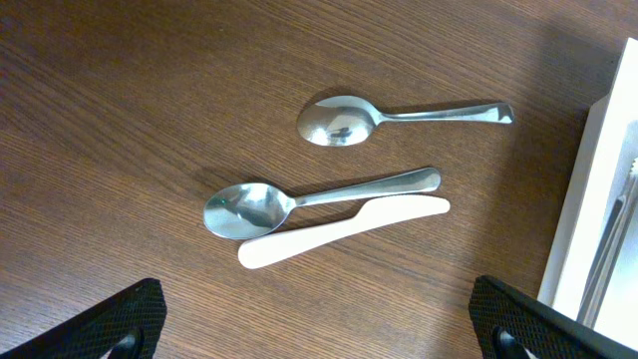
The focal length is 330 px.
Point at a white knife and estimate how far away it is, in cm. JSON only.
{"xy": [266, 249], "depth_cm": 24.7}
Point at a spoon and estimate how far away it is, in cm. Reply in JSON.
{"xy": [337, 123], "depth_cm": 26.5}
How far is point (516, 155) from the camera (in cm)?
28.3
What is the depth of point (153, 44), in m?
0.26
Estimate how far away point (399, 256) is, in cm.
26.1
